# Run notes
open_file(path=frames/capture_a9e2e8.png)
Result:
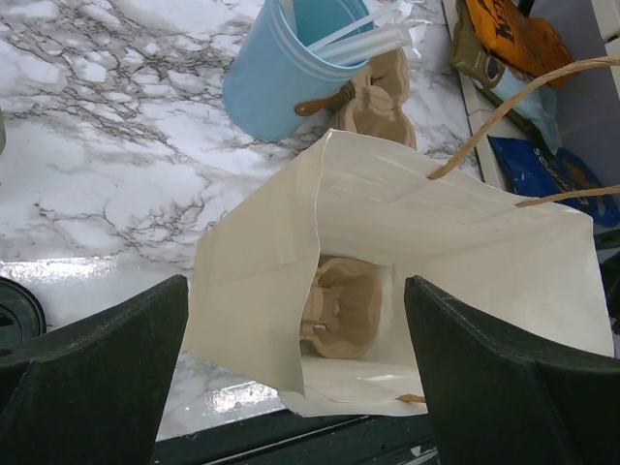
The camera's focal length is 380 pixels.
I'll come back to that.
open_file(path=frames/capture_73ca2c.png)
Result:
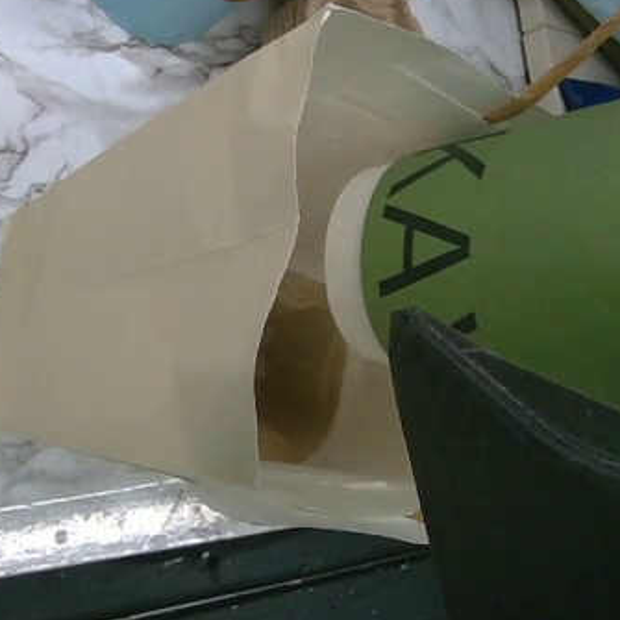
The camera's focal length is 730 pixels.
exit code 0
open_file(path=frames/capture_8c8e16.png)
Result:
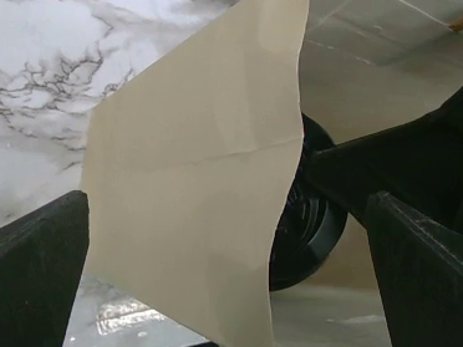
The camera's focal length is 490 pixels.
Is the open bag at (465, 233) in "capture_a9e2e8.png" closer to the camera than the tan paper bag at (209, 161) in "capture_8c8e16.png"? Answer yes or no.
no
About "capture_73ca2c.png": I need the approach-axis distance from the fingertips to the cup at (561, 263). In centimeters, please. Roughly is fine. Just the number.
1
